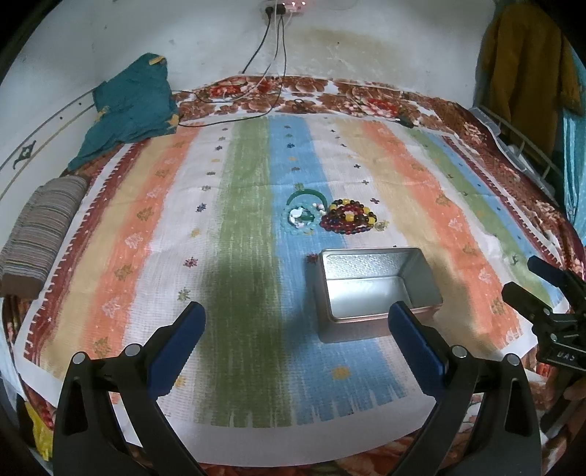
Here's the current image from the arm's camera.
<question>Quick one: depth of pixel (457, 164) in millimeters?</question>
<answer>Close to 608 mm.</answer>
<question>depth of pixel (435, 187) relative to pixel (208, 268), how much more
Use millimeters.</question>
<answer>I'd say 174 mm.</answer>
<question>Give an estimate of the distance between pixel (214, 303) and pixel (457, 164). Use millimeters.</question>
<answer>828 mm</answer>
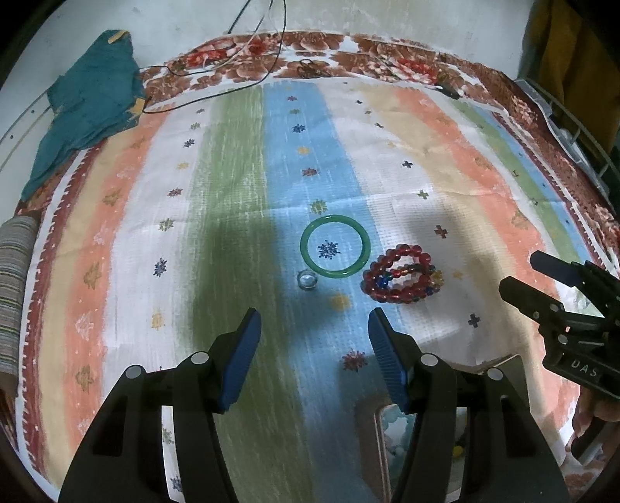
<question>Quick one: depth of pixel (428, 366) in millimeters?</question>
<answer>Close to 70 mm.</answer>
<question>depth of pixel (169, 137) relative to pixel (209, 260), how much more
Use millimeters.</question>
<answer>I'd say 108 mm.</answer>
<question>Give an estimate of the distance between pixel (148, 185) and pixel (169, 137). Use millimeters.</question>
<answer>127 mm</answer>
